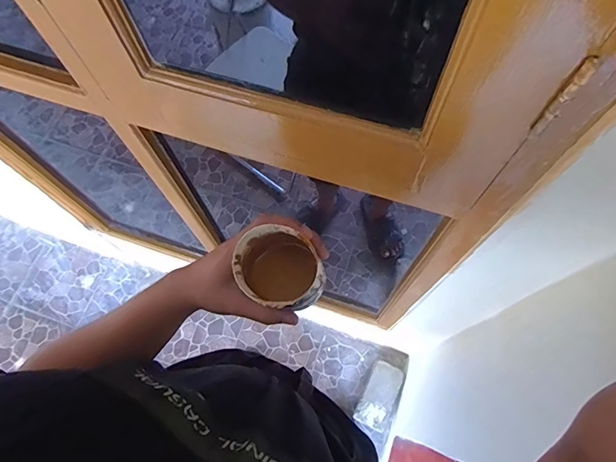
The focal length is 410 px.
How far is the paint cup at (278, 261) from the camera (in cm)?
34.7
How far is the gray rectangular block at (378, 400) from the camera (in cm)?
135.7
